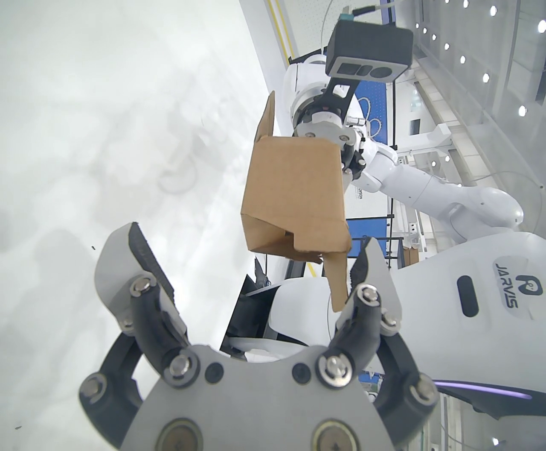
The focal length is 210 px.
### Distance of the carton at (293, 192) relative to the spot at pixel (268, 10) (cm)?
About 305.4 centimeters

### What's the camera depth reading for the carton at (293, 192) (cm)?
About 15.8 centimeters

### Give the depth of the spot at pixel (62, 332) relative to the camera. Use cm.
About 17.4 centimeters

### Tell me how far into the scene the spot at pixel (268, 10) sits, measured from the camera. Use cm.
About 208.3 centimeters

